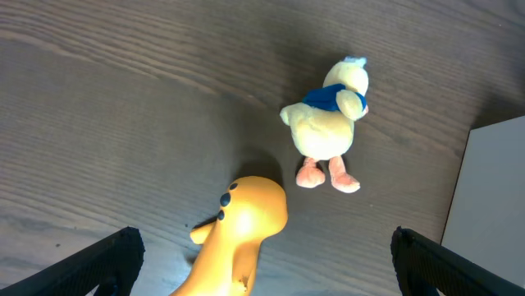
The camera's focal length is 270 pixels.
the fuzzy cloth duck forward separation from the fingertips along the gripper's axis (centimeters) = 18
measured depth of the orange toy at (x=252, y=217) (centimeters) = 24
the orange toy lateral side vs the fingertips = left
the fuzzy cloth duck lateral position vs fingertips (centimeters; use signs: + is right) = 5
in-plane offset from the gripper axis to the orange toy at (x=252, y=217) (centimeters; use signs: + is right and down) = -1, 9
